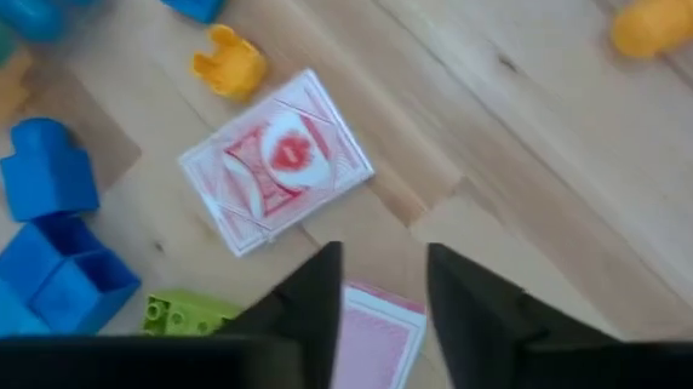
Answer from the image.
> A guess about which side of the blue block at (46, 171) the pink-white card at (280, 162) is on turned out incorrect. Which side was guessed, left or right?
Left.
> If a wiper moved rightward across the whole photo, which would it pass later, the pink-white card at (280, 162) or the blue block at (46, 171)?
The pink-white card.
